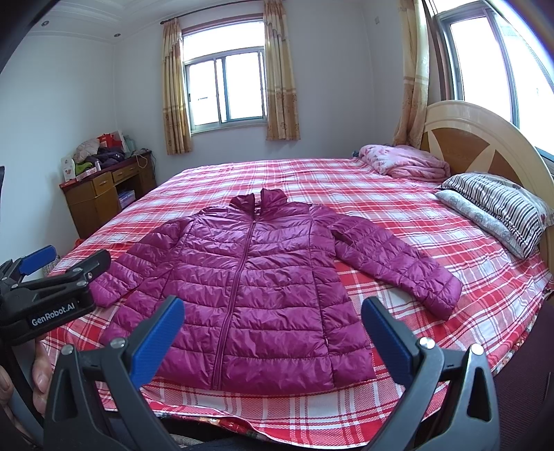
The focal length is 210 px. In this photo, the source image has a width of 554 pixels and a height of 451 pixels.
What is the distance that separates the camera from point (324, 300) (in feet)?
1.080

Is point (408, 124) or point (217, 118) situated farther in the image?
point (217, 118)

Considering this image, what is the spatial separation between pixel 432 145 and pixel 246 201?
4.571 ft

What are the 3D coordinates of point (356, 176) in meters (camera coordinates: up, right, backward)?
(0.332, 0.468, -1.062)

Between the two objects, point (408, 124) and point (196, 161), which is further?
point (196, 161)

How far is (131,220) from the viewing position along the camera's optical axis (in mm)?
747

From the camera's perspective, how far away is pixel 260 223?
0.599 meters

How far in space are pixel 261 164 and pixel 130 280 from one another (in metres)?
1.263

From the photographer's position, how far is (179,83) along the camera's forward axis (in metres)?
1.857

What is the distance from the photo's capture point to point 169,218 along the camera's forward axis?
2.412 feet

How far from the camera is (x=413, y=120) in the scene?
1.175 metres

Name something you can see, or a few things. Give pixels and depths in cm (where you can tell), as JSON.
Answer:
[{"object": "striped pillow", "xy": [499, 205]}, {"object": "wooden worktop", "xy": [100, 194], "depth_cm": 150.5}, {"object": "wooden headboard", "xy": [485, 146]}, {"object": "folded pink blanket", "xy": [402, 161], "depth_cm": 100.5}]

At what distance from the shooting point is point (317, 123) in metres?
2.126

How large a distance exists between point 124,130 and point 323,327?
3.256 metres

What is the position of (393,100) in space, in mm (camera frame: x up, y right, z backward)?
(1351, 1217, -1515)

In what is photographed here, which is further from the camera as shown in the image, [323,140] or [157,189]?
[323,140]

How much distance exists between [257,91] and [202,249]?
2.378m

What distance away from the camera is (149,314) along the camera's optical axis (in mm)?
325
